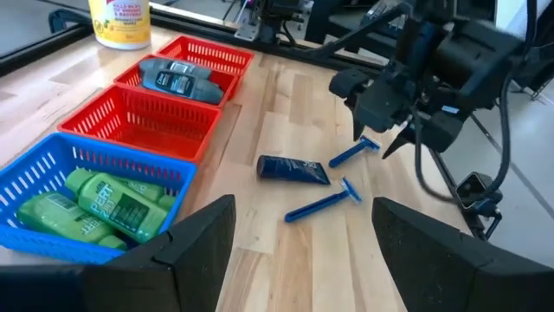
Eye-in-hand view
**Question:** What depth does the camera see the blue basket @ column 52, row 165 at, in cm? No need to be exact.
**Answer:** 29

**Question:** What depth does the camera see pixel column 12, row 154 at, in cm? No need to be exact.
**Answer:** 33

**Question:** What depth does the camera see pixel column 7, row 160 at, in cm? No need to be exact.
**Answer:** 32

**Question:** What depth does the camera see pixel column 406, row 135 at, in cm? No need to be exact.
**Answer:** 38

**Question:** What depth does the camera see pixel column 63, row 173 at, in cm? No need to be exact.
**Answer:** 30

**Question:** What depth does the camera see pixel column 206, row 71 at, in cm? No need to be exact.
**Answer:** 42

